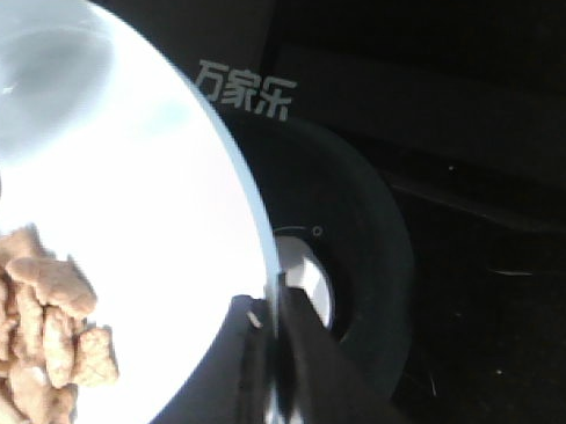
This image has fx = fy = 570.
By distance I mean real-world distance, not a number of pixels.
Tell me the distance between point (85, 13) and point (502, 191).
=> Around 0.127 m.
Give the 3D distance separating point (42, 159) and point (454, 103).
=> Around 0.128 m.
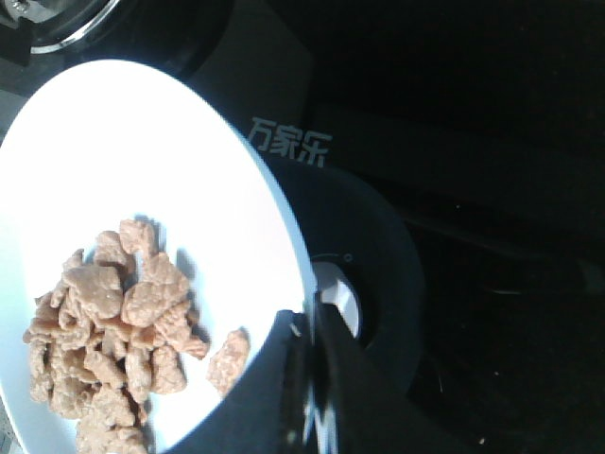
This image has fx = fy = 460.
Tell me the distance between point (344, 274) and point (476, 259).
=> Around 0.049 m.
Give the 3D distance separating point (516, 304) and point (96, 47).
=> Around 0.272 m.
